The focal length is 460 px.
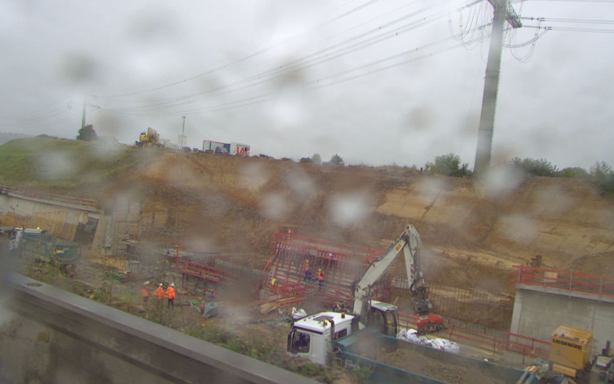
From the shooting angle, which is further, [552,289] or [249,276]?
[249,276]

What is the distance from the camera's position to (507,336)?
105 feet

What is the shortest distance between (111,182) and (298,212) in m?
29.7

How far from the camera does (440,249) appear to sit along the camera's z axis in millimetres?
51346

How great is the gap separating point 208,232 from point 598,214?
46776mm

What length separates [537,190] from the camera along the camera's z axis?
5595 cm

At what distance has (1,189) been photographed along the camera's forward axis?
77.7 metres

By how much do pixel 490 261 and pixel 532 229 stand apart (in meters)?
8.02

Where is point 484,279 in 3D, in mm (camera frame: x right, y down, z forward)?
(17366, 8206, 45120)

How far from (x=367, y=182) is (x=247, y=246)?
2066 centimetres

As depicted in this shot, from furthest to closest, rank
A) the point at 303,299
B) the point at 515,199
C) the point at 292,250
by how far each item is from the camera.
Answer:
1. the point at 515,199
2. the point at 292,250
3. the point at 303,299

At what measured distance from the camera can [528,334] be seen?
29.3m

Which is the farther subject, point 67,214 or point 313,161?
point 313,161

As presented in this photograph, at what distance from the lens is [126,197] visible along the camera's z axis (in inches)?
2570

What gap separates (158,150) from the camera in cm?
7882

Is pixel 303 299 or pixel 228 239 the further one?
pixel 228 239

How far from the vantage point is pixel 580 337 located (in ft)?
62.4

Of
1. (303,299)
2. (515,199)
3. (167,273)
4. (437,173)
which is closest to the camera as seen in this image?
(303,299)

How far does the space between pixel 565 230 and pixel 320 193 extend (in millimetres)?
32470

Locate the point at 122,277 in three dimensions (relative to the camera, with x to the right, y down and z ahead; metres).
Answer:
(-16.30, 7.22, 40.22)

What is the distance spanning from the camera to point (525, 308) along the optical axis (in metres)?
29.7

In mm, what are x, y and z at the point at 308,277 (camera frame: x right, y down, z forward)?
(144, 6963, 38790)

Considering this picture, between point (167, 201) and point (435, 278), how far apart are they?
136 ft
